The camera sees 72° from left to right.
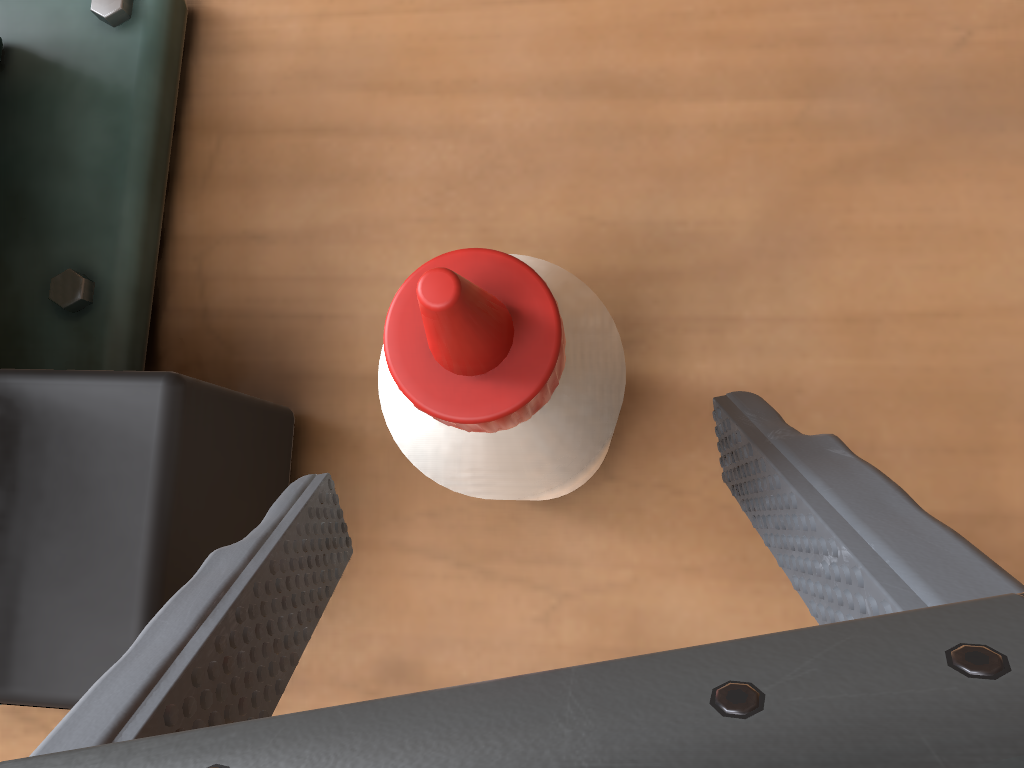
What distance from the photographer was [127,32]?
287 millimetres

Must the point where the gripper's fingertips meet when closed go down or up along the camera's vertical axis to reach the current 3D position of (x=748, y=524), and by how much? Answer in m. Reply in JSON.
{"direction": "down", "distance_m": 0.025}

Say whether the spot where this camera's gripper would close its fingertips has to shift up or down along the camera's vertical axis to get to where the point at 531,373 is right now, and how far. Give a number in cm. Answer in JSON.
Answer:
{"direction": "up", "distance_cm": 2.6}

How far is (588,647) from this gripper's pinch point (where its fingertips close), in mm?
97

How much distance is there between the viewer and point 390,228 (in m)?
0.284

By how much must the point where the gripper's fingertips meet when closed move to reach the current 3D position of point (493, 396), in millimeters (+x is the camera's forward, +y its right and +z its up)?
(-66, -7, 22)

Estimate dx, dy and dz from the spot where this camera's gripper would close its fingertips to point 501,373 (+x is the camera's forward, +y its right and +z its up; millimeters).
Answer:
(-65, -5, 26)

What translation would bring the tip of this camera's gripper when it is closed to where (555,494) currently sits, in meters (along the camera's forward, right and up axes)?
(0.024, 0.009, -0.008)

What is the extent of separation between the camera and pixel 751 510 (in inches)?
6.08

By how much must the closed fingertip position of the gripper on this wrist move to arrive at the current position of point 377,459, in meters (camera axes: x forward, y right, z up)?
(0.085, -0.055, -0.004)

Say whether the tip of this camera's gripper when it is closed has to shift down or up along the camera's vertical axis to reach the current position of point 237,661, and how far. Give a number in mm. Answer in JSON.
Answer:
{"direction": "down", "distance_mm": 24}

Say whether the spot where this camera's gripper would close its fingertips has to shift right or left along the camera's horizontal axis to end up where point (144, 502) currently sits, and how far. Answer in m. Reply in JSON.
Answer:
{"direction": "left", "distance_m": 0.101}

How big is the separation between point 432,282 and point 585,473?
0.105 meters

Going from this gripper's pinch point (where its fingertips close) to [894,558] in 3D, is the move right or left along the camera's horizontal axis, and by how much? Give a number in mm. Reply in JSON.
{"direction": "right", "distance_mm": 48}

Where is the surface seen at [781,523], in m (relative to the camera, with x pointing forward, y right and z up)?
(0.131, 0.050, -0.026)

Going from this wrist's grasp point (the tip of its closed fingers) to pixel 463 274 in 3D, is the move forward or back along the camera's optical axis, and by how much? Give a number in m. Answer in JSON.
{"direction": "back", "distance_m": 0.062}

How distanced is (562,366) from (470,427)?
0.020m

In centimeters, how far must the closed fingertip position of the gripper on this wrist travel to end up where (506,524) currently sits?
8.0

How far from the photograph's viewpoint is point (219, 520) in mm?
214
